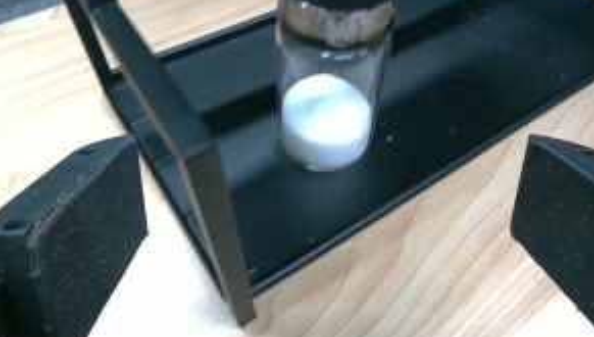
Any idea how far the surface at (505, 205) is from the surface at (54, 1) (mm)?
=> 1687 millimeters
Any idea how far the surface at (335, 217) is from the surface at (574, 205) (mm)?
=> 173 millimeters
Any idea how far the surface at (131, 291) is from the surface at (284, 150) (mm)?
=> 116 millimeters
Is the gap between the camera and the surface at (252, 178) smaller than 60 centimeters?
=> yes
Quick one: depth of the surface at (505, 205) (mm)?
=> 266 millimeters
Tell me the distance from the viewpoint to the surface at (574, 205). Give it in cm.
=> 7.7 centimeters
